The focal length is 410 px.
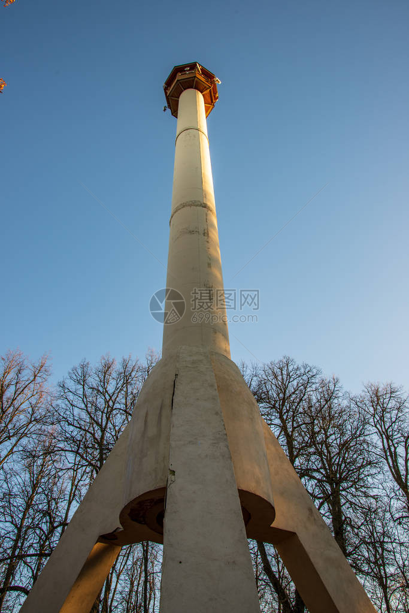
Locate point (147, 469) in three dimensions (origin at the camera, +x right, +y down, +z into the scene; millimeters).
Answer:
(-710, 2013, 5125)

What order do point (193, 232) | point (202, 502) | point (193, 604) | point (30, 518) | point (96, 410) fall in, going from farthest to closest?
point (96, 410) → point (30, 518) → point (193, 232) → point (202, 502) → point (193, 604)

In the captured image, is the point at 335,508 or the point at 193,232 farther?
the point at 335,508

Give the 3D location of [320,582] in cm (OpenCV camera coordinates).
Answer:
(159, 376, 566)

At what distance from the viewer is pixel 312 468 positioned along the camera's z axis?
1503 centimetres

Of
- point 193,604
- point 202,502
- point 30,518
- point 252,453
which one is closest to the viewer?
point 193,604

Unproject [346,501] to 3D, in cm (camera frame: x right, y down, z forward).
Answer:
(477, 656, 1393)

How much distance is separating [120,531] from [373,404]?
1529 cm

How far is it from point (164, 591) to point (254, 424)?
8.75 ft

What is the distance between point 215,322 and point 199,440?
290 cm

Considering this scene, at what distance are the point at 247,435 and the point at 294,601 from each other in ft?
33.9

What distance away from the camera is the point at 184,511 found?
400 cm

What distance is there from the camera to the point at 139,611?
1288cm

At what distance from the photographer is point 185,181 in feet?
33.0

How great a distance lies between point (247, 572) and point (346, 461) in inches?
517

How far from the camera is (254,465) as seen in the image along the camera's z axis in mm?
5309

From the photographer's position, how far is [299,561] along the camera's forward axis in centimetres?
604

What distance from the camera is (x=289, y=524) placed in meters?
6.07

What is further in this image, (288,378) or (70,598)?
(288,378)

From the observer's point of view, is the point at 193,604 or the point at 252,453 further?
the point at 252,453

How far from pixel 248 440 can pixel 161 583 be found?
2258mm

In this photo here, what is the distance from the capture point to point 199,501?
4109 mm

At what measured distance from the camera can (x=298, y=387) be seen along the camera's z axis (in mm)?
18438
